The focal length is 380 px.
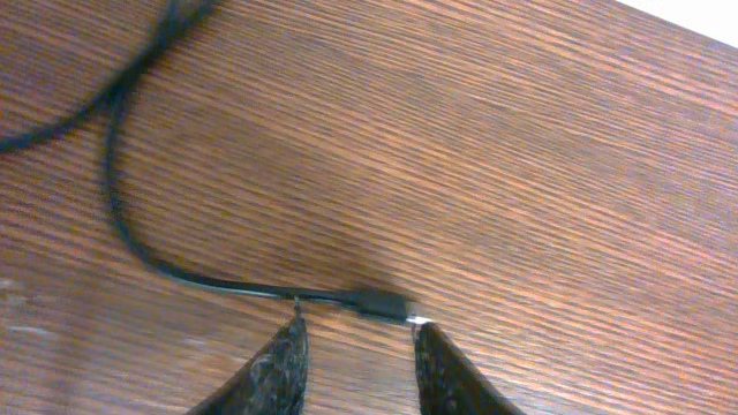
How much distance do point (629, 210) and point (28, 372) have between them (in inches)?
7.76

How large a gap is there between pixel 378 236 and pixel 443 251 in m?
0.022

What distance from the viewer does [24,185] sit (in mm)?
108

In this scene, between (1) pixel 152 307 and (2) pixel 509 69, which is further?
(2) pixel 509 69

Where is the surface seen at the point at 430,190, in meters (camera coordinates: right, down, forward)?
(0.020, -0.006, 0.126)

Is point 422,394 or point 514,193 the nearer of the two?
point 422,394

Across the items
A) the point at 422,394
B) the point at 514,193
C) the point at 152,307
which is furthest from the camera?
the point at 514,193

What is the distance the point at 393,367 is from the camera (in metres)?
0.117

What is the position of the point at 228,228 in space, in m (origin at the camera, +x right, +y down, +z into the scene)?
(-0.043, 0.006, 0.115)

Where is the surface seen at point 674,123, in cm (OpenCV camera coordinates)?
(11.7, -3.2, 14.3)

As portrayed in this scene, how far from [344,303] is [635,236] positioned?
10.8 centimetres

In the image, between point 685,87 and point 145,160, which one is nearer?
point 145,160

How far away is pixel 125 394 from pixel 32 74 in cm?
9.9

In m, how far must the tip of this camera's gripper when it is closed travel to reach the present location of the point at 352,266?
0.029

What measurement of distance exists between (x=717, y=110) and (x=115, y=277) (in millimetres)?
223

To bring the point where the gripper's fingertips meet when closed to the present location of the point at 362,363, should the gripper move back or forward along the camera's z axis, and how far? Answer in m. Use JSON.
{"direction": "forward", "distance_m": 0.021}

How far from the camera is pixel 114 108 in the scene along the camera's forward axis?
0.374ft

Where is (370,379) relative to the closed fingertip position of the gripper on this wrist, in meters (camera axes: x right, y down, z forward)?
(0.001, 0.019, 0.020)

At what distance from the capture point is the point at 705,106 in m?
0.146

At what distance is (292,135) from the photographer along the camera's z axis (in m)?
0.121

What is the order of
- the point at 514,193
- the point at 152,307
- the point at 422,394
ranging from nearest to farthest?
the point at 422,394 < the point at 152,307 < the point at 514,193

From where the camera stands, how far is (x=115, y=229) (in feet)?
0.361

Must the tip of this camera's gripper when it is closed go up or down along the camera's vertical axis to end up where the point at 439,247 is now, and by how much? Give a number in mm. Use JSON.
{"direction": "up", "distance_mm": 21}

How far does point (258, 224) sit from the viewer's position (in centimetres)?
11.6

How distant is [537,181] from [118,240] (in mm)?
137

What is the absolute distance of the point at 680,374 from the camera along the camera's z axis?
13.1 centimetres

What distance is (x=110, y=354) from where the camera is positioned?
106 millimetres
